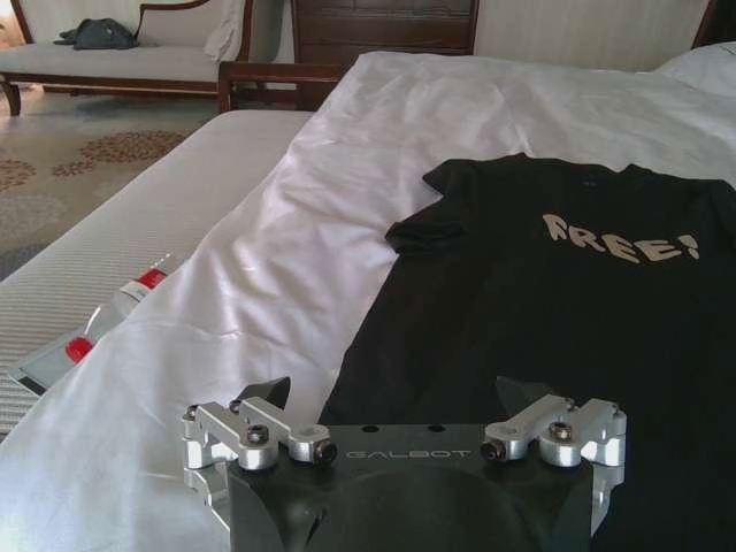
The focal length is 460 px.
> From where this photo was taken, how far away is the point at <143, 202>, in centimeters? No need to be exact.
98 centimeters
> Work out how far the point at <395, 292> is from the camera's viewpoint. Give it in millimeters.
408 millimeters
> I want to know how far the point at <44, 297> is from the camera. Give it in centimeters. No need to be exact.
69 centimeters
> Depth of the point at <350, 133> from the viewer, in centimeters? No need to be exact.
82 centimeters
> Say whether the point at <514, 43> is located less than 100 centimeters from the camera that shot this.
no
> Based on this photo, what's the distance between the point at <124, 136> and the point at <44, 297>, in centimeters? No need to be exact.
240 centimeters
